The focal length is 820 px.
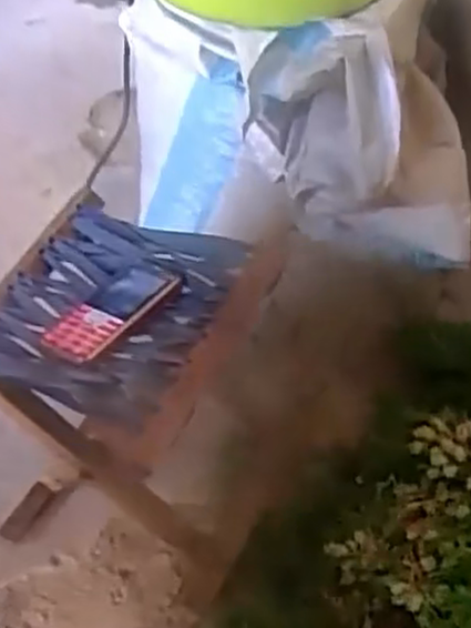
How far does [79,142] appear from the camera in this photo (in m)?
1.320

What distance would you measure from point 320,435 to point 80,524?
25.7 centimetres

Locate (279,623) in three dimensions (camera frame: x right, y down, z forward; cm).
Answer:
(3.5, 24.2, 63.2)

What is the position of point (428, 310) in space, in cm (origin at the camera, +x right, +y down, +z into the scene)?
(21.9, -0.4, 91.5)

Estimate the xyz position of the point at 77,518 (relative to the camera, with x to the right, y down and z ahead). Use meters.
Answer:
(-0.158, 0.205, 0.826)

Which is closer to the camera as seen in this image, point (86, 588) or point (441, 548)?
point (441, 548)

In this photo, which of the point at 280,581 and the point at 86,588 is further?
the point at 86,588

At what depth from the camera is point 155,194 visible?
107.1 cm

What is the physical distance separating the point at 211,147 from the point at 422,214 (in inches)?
12.38

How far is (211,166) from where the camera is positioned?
1.009 m

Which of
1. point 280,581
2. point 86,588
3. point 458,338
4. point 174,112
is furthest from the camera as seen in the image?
point 174,112

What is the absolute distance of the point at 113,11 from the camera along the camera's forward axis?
1.659 m

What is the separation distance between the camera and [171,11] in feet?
3.253

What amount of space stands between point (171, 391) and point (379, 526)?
7.84 inches

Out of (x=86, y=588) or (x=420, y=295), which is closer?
(x=86, y=588)

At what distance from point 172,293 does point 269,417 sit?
222 millimetres

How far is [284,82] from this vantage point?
2.567 ft

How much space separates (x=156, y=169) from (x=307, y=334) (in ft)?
1.020

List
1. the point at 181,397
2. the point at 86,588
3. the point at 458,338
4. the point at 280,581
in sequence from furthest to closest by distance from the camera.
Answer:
the point at 458,338
the point at 86,588
the point at 280,581
the point at 181,397

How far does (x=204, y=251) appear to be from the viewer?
73.5 cm

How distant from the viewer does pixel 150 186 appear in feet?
3.539

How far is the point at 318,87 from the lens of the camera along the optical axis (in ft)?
2.431

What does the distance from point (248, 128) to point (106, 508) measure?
1.446ft
